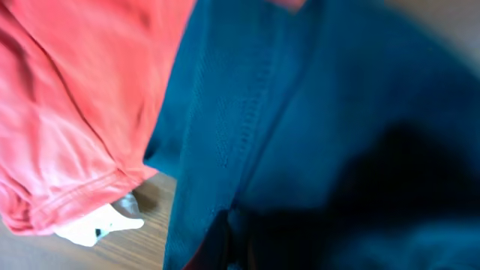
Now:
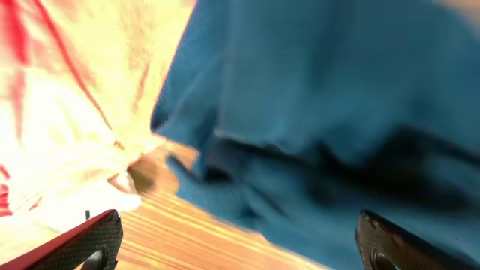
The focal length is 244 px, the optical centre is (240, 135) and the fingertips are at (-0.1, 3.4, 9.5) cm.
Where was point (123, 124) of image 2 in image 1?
[123, 154]
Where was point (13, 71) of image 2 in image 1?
[27, 111]
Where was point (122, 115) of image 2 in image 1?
[122, 146]
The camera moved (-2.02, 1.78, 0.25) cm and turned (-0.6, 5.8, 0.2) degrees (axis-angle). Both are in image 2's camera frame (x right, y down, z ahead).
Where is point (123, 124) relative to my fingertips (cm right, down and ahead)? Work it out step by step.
Match in image 1: (123, 154)
Lens distortion: small
Corrected for the turn = (123, 154) rotated by (0.6, -5.8, -0.2) degrees = (91, 153)
Disparity in x = 91 − 123 = -32 px
Pixels from centre = 91 − 240 = -149 px
Depth = (focal length × move right − pixels from centre × move ahead) ÷ disparity = (244 × (-2.02) − (-149) × 0.25) ÷ (-32) = (-492.88 − (-37.25)) ÷ (-32) = -455.63 ÷ (-32) = 14.2 cm
Right of the camera = (x − centre x) × depth ÷ focal length = (123 − 240) × 14.2 ÷ 244 = -6.8 cm
Down from the camera = (y − centre y) × depth ÷ focal length = (124 − 135) × 14.2 ÷ 244 = -0.6 cm
From the fingertips = (right, down, depth) − fingertips = (-6.8, -0.6, 14.2) − (-0.1, 3.4, 9.5) = (-6.7, -4.0, 4.7) cm
If I closed now, would that point be between the fingertips? no
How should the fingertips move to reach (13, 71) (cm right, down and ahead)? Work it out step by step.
Match in image 1: (27, 111)
Lens distortion: small
Corrected for the turn = (27, 111) rotated by (0.6, -5.8, -0.2) degrees = (-21, 107)
Disparity in y = 107 − 71 = 36 px
Pixels from centre = 107 − 135 = -28 px
Depth = (focal length × move down − pixels from centre × move ahead) ÷ disparity = (244 × 1.78 − (-28) × 0.25) ÷ 36 = (434.32 − (-7)) ÷ 36 = 441.32 ÷ 36 = 12.3 cm
Right of the camera ≈ -11.6 cm
Down from the camera ≈ -3.2 cm
From the fingertips = (right, down, depth) − fingertips = (-11.6, -3.2, 12.3) − (-0.1, 3.4, 9.5) = (-11.5, -6.6, 2.8) cm
If I closed now, would that point be between the fingertips? no
